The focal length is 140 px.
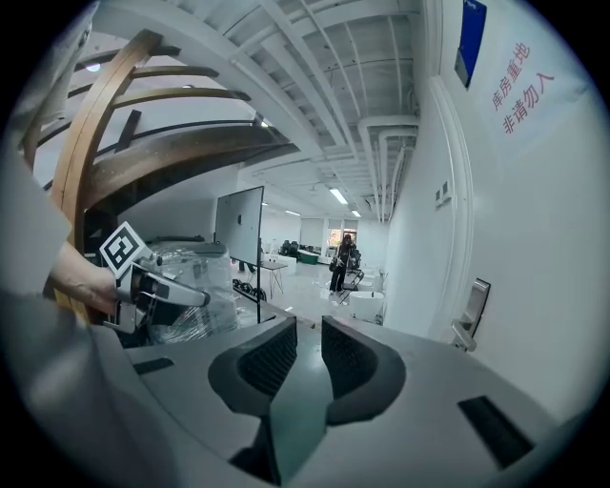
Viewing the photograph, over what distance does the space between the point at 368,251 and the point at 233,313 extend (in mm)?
4401

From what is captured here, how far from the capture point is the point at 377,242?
4428mm

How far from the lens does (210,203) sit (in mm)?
2000

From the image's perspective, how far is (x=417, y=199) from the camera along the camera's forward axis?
1084 millimetres

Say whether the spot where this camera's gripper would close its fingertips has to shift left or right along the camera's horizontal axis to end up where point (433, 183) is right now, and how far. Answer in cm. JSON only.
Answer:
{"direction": "right", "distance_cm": 76.3}

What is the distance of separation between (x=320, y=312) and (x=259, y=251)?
1.950 m

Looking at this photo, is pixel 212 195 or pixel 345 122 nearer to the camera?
pixel 345 122

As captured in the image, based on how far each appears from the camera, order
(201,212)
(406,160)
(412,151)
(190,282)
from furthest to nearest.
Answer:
(201,212), (406,160), (412,151), (190,282)

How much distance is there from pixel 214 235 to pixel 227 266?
141.5 cm

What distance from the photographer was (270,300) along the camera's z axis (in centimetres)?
298.8

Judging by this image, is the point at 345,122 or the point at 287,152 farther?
the point at 287,152

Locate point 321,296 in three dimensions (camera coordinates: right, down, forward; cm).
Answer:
(35.0, 123.7, 345.9)

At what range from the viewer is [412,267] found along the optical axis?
43.52 inches

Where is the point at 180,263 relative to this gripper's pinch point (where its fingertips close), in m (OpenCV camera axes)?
(-0.780, 0.049, 0.616)

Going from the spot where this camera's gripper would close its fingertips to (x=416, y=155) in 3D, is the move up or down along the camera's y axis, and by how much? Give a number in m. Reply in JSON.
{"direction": "up", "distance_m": 0.907}

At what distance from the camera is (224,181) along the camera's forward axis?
215.3 centimetres

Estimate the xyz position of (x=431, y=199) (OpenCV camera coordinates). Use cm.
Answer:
(77.7, -29.8, 71.9)

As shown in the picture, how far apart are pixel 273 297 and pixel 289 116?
3232mm

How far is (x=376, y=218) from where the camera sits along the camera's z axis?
14.273 feet

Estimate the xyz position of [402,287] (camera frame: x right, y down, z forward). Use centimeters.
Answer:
(104.2, 44.2, 138.7)

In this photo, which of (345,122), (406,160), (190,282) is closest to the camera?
(190,282)

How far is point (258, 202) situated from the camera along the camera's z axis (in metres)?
1.504

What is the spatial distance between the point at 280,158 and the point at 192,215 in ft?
5.176

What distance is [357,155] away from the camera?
153.9cm

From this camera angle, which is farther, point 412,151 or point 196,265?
point 412,151

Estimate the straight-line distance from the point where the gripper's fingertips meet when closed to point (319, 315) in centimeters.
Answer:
284.4

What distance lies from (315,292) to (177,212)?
340.5 cm
